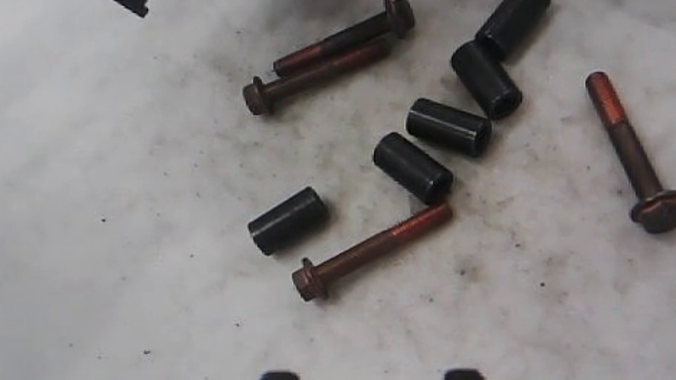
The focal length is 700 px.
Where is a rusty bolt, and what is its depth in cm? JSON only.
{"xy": [261, 95], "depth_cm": 34.2}
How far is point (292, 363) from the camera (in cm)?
30.7
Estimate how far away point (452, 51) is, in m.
0.336
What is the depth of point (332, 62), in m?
0.343
